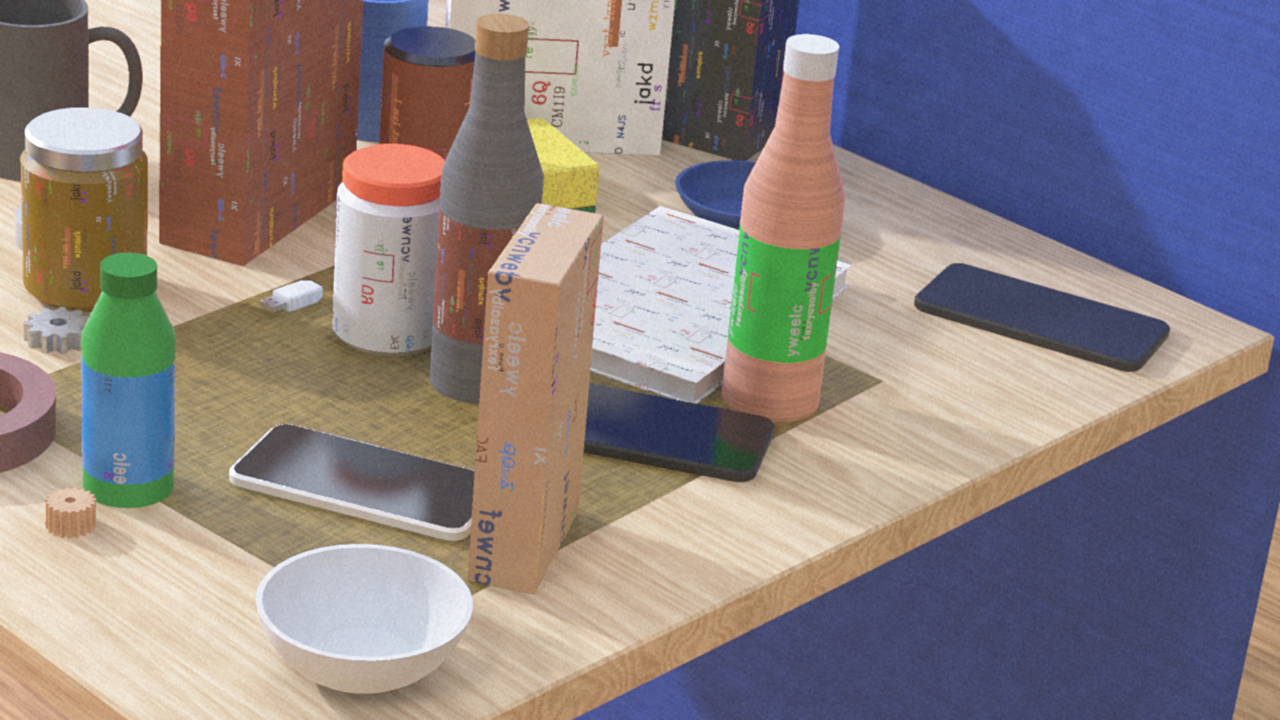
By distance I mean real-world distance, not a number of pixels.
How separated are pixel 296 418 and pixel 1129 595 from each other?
0.694 meters

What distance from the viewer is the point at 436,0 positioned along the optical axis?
2281 millimetres

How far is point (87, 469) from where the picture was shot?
5.000 ft

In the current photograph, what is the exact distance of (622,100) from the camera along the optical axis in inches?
79.00

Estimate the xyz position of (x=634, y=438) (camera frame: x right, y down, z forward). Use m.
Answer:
(-0.003, 0.046, 1.627)

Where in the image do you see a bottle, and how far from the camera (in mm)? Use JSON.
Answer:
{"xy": [128, 388], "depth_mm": 1490}

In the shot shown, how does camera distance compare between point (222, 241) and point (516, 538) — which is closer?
point (516, 538)

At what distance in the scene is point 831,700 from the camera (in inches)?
89.60

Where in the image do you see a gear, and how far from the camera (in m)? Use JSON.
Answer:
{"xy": [70, 513], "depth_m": 1.485}

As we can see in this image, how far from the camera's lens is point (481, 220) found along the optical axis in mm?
1611

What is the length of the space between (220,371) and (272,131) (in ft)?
0.644

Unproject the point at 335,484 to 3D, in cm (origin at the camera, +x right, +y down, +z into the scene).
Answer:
(-16.9, 6.9, 155.0)

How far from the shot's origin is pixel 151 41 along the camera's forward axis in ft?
7.040

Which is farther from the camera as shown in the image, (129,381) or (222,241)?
(222,241)

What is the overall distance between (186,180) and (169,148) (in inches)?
0.91

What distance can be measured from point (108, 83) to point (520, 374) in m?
0.751

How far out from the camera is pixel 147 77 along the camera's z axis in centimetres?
208.0

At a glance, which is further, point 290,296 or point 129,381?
point 290,296

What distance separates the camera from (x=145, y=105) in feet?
6.666
